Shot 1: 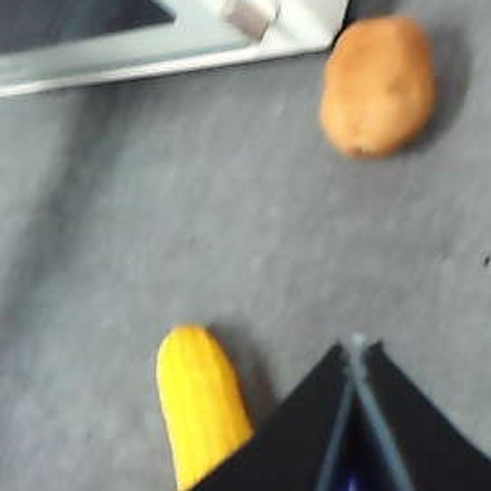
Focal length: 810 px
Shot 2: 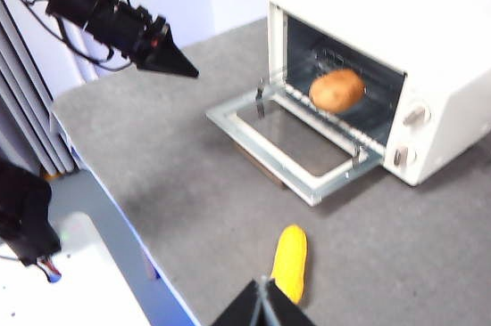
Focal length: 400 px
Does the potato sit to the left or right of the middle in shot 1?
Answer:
right
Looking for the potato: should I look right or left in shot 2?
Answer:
right
